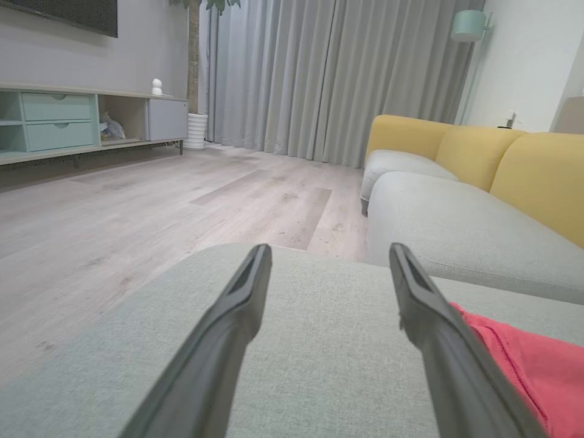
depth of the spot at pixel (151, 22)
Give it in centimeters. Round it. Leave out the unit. 269
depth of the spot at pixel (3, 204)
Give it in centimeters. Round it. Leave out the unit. 142
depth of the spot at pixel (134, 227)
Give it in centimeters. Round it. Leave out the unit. 135
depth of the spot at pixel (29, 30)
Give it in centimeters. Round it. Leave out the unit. 179
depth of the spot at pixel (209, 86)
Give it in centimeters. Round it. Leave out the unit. 374
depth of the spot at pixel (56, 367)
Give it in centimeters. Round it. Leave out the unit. 25
